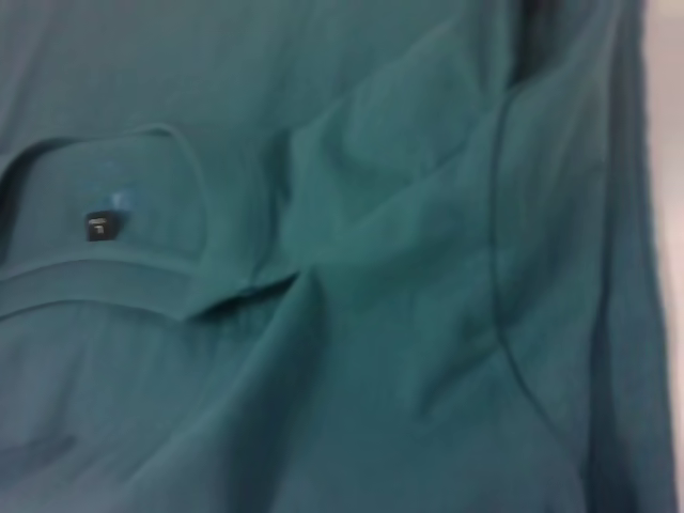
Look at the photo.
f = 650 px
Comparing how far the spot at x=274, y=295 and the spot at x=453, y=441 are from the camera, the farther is the spot at x=274, y=295.
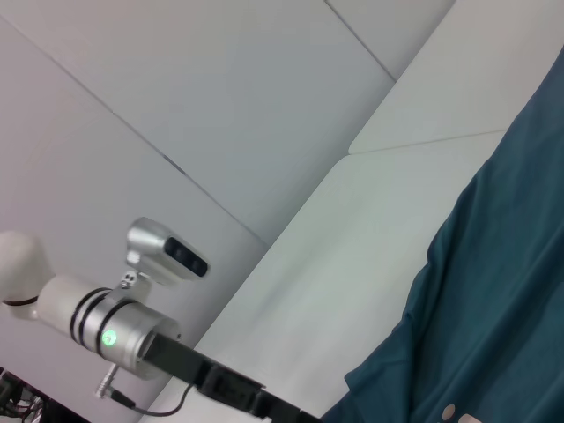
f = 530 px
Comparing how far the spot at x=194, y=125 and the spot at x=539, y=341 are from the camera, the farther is the spot at x=194, y=125.
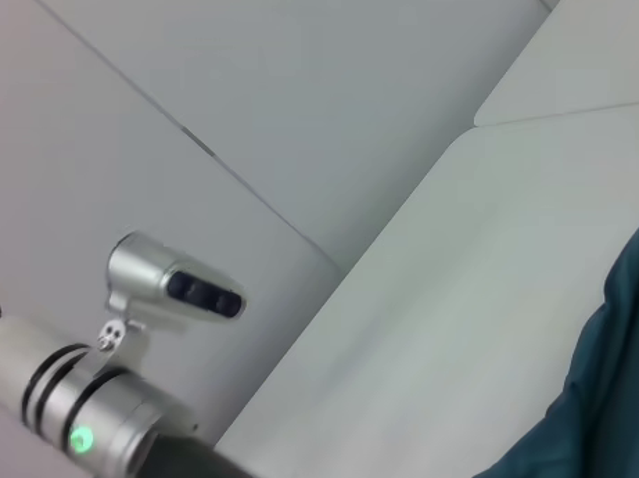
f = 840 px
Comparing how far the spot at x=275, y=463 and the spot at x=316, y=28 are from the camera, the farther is the spot at x=316, y=28.
